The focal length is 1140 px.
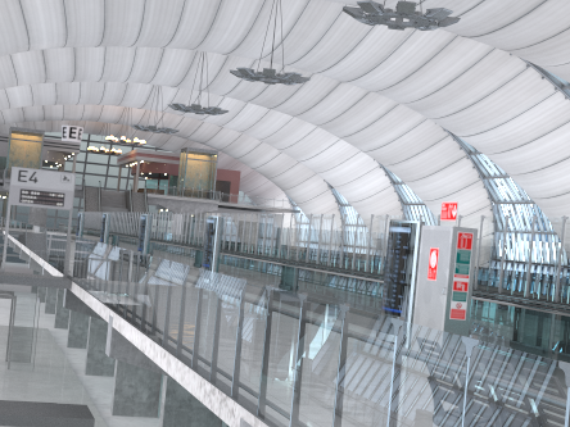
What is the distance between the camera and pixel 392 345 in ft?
21.0

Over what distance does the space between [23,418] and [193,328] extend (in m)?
9.10

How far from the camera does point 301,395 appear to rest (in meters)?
8.01

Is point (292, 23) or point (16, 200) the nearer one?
point (16, 200)

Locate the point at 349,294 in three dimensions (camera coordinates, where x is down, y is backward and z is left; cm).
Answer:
(156, -2188, -125)

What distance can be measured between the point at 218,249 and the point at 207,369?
18032mm

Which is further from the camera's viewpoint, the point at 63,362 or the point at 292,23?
the point at 292,23

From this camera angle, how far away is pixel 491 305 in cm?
1591

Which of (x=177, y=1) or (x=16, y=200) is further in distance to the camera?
(x=177, y=1)

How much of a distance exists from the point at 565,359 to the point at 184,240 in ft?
116

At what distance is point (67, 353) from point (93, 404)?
1599 cm

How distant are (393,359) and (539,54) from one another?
4609 cm

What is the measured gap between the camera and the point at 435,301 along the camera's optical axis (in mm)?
14570

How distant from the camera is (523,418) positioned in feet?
15.8

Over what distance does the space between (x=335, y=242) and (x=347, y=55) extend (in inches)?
1453

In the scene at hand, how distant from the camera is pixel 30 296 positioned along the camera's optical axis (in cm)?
4980

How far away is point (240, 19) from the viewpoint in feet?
199

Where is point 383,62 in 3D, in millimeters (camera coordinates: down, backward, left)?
(-8460, -63706, -5498)

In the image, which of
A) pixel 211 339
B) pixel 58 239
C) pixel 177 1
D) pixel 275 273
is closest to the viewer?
pixel 211 339

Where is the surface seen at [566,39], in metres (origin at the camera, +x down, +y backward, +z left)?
(-7.35, -47.88, -11.87)

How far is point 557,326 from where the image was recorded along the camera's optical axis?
14038 millimetres

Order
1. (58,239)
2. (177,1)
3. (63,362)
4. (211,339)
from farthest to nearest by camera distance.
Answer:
(177,1) → (63,362) → (58,239) → (211,339)

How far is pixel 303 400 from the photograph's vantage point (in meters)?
7.94
